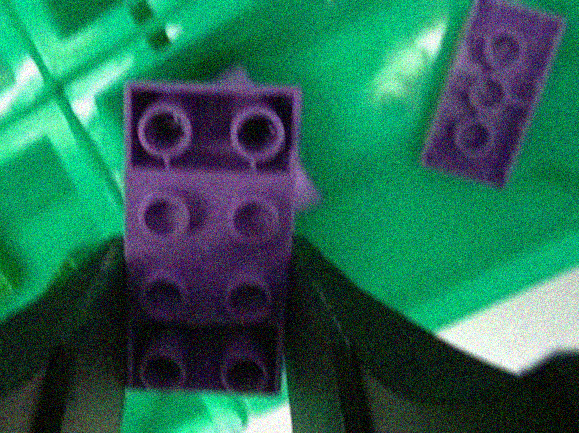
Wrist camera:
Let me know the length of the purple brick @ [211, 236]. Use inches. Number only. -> 2.4
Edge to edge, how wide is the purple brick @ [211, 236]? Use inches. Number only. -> 1.2
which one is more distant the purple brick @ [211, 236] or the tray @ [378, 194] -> tray
